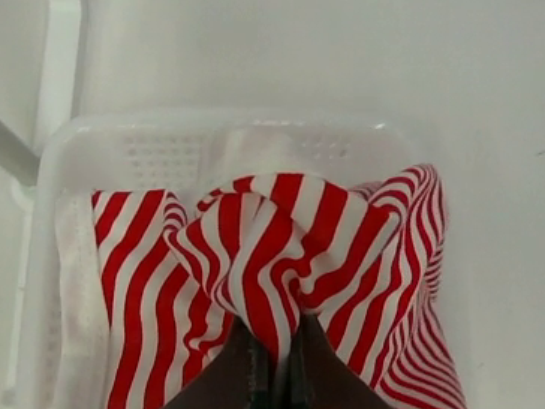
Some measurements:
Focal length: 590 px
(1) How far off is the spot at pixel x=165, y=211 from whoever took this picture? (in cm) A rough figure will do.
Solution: 17
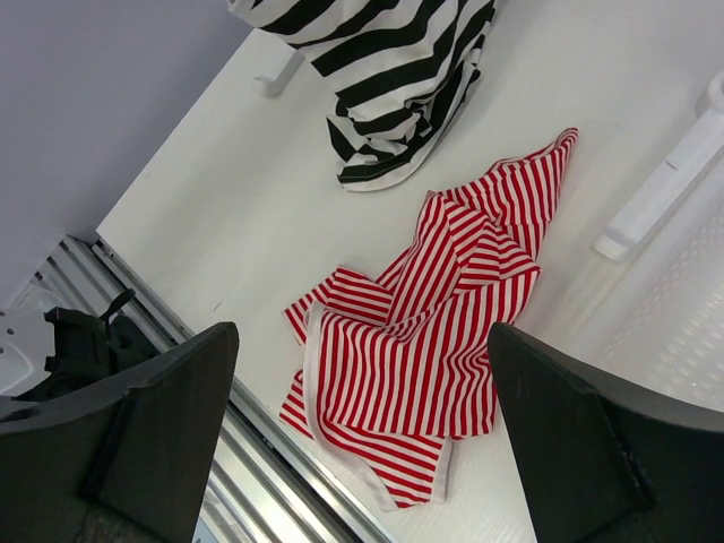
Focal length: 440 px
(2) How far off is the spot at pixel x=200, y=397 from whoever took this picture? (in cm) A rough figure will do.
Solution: 12
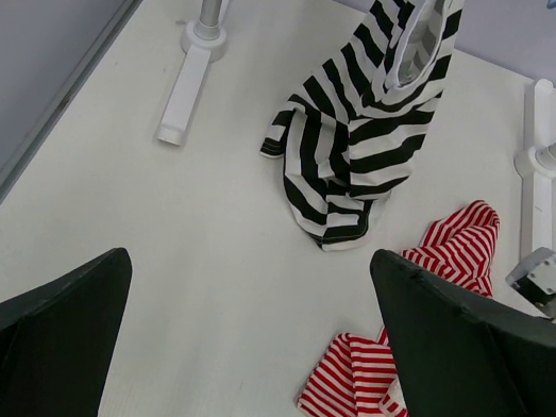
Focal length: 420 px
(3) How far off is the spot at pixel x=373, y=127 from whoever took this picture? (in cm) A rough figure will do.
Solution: 40
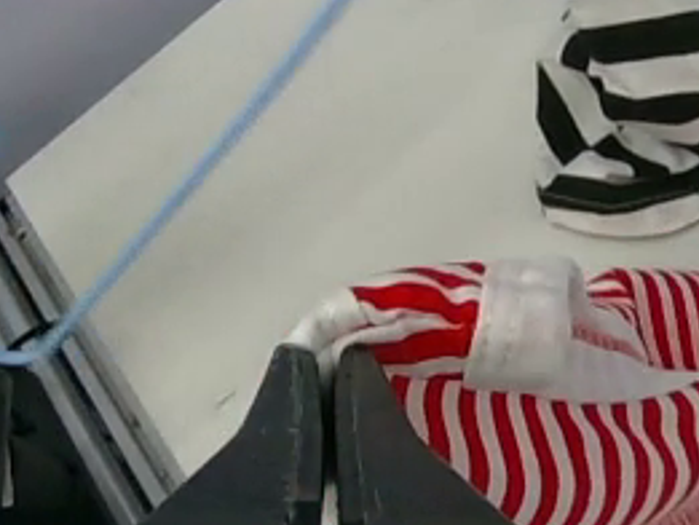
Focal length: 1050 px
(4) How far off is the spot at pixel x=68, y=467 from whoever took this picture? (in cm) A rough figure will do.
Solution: 60
